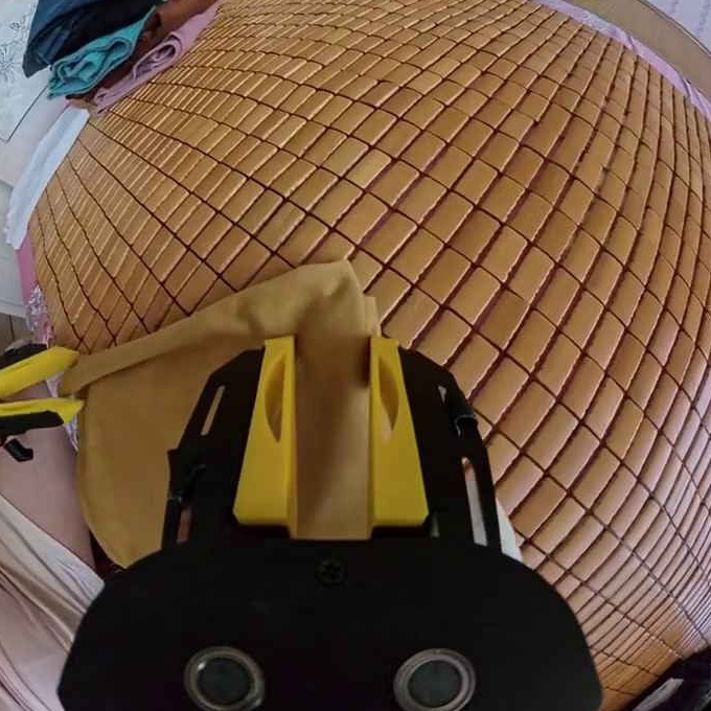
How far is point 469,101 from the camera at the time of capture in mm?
174

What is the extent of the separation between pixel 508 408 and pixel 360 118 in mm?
231

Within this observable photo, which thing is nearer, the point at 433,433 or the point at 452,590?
the point at 452,590

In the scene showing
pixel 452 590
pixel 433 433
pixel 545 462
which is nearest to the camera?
pixel 452 590

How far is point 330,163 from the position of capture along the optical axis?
18.3 cm

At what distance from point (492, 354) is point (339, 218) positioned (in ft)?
0.414

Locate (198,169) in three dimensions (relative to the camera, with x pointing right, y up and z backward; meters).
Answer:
(-0.136, 0.162, -0.202)

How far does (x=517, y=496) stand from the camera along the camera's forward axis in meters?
0.145

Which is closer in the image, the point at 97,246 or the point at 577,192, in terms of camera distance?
the point at 577,192

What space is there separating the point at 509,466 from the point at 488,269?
0.114 meters

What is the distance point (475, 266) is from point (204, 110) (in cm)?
30.9

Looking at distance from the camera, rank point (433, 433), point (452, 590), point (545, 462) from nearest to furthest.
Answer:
point (452, 590), point (433, 433), point (545, 462)

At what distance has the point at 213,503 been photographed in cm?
6.0

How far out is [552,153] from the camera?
0.526 feet

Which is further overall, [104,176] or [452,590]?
[104,176]

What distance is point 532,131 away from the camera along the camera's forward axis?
0.164 meters

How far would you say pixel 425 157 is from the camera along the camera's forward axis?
0.573ft

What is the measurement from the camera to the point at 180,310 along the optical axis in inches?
7.17

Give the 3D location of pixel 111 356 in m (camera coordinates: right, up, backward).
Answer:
(-0.186, -0.002, -0.176)

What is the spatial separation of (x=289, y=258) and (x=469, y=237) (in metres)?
0.114

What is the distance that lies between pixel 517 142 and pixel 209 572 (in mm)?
276

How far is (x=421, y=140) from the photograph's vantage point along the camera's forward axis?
176 mm

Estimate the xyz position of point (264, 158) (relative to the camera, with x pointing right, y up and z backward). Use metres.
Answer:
(-0.070, 0.154, -0.192)
